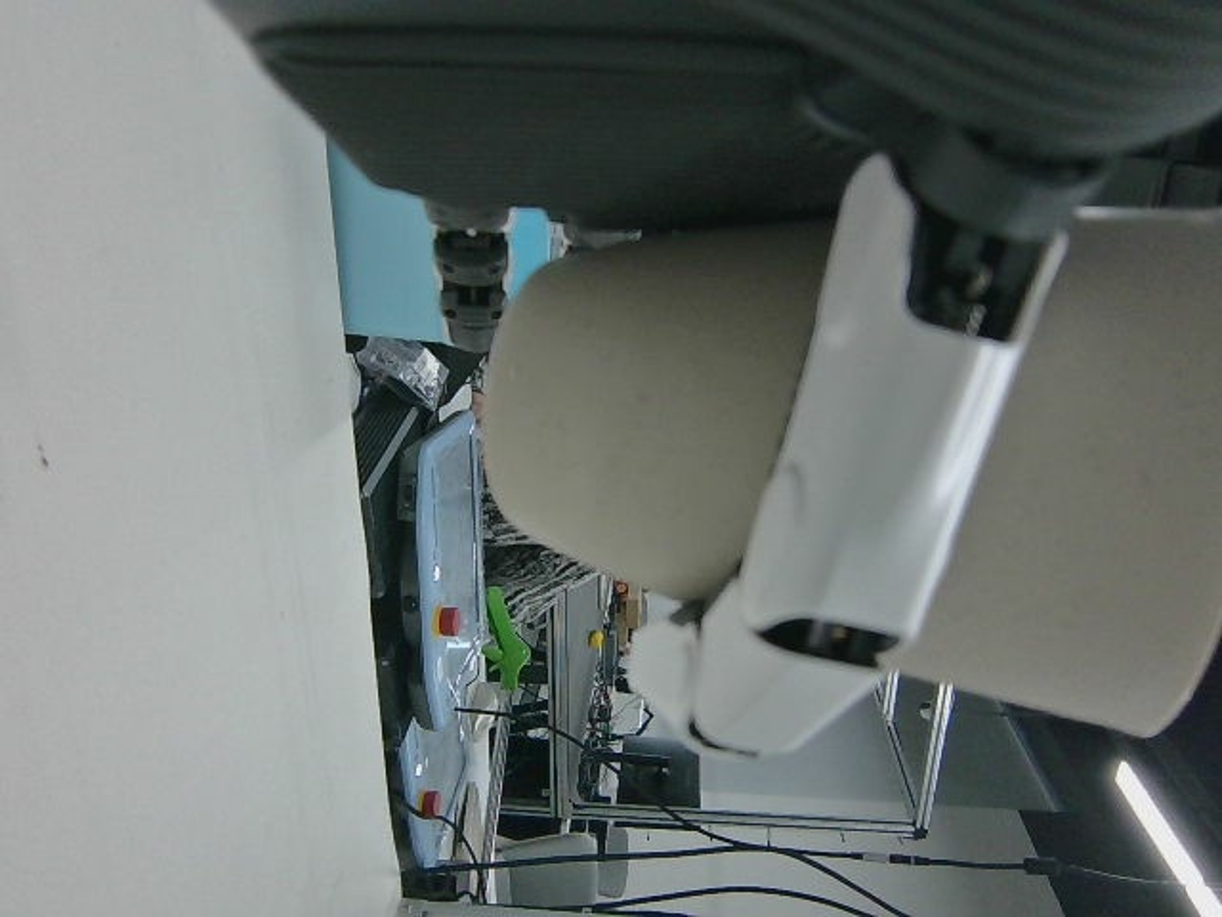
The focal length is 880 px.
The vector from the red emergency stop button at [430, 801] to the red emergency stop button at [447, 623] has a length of 345 mm.
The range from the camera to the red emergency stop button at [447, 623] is 856 mm.
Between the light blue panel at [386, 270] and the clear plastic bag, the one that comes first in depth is the light blue panel.
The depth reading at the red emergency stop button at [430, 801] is 1075 mm.
